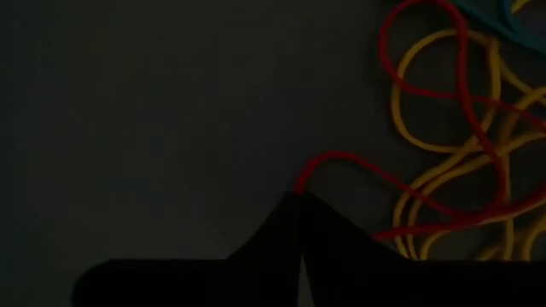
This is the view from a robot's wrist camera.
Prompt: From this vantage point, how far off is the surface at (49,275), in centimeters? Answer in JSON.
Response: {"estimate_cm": 12.2}

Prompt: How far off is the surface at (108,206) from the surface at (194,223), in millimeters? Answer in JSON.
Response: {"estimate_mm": 36}

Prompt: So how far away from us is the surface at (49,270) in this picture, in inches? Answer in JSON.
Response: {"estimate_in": 4.8}

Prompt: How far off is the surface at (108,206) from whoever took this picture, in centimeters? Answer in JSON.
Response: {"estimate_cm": 11.0}

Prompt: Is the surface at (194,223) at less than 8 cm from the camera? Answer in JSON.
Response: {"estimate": false}

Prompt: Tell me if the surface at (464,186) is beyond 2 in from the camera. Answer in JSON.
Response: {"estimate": true}

